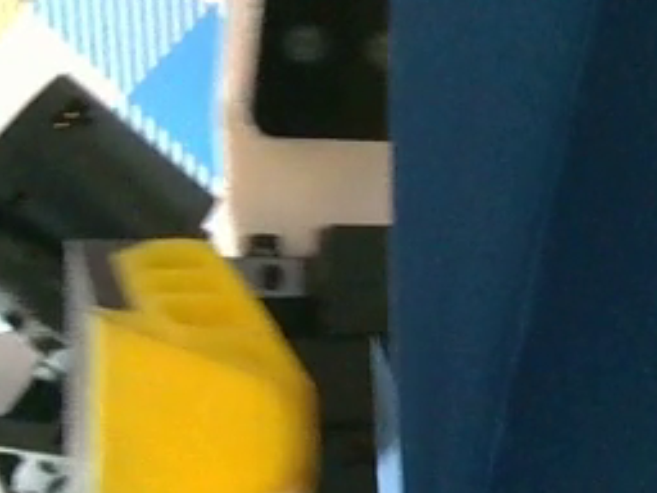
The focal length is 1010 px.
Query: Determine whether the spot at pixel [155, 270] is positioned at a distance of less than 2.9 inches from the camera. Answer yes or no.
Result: no
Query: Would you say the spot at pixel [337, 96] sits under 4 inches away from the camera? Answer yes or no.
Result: no
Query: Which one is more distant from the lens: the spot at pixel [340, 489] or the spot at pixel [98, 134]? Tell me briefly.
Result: Probably the spot at pixel [98, 134].
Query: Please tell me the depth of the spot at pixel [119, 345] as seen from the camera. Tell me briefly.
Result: Looks like 5.9 inches.
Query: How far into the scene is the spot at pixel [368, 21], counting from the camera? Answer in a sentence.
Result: It's about 8.5 inches away.
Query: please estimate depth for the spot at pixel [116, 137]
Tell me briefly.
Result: 11.4 inches, roughly.
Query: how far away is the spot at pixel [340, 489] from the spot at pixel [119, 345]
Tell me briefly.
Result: About 3.5 inches.
